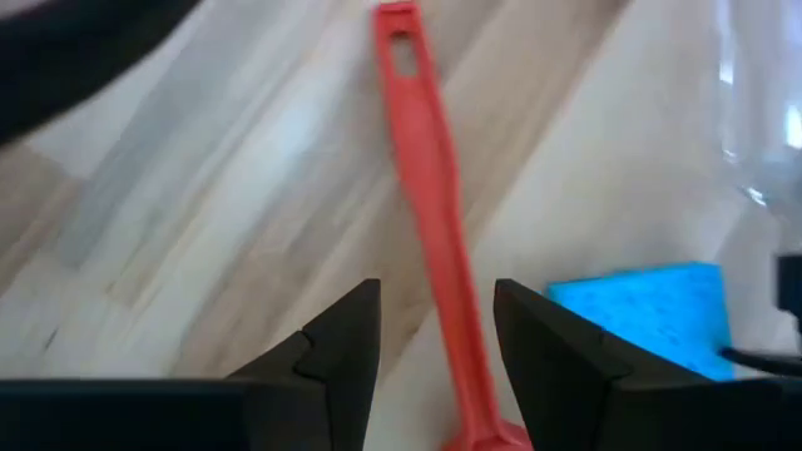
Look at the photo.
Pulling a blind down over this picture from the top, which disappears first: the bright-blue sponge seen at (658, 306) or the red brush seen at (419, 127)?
the red brush

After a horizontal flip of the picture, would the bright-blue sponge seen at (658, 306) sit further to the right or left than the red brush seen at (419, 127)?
left

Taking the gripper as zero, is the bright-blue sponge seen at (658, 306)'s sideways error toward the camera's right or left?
right

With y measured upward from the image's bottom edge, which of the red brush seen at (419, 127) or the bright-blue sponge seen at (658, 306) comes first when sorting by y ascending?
the bright-blue sponge

